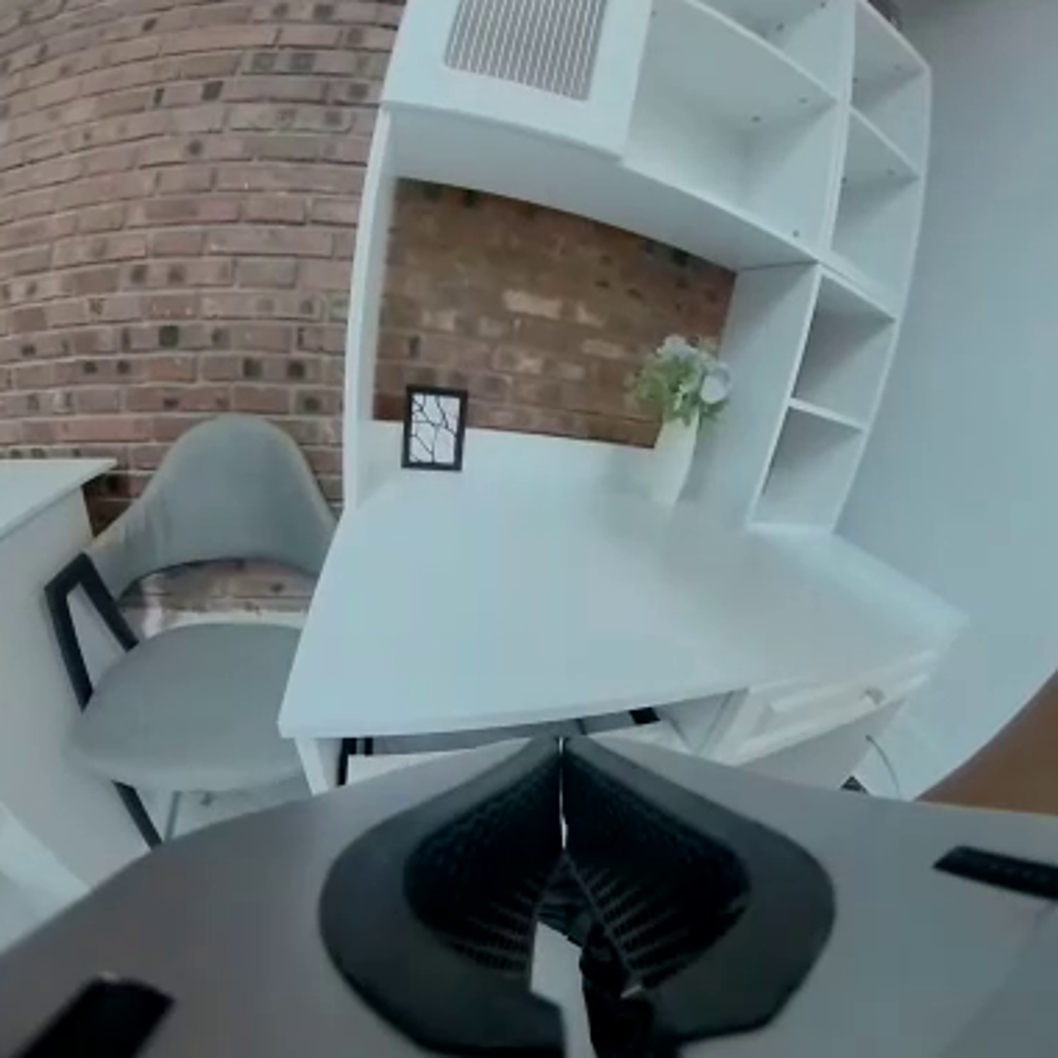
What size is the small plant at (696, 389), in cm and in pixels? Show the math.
Physical size ≈ 14.4 cm
Opposite edges: (647, 362), (723, 404)
Apparent size = √((723 − 647)² + (404 − 362)²) = 87 px
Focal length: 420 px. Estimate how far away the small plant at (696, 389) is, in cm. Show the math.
Distance = focal length × physical size / apparent size = 420 × 14.4 / 87 = 69.5 cm
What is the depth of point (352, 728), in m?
0.247
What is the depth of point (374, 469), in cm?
69.5
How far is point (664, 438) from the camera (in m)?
0.775
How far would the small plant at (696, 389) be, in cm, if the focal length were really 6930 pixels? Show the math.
Distance = focal length × physical size / apparent size = 6930 × 14.4 / 87 = 1147.0 cm
